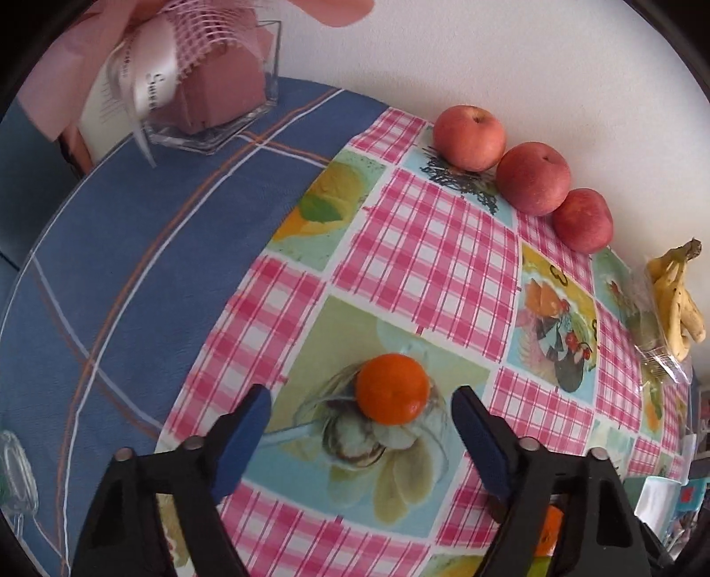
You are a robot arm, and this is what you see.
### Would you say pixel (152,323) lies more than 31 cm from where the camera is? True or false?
False.

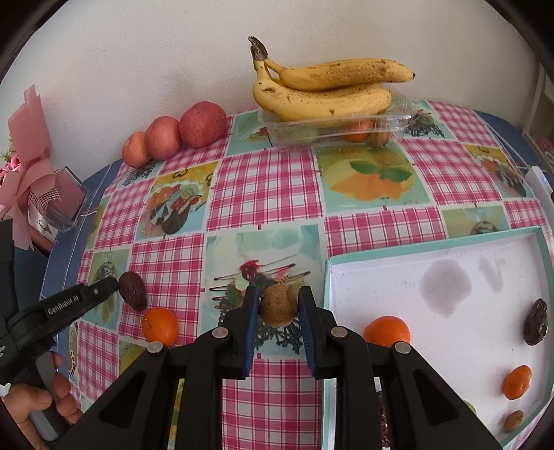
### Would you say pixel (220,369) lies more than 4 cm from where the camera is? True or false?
True.

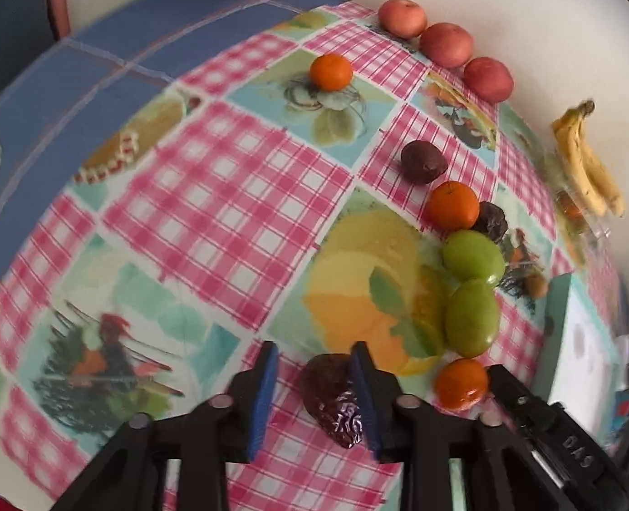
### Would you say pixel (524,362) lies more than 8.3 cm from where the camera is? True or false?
True.

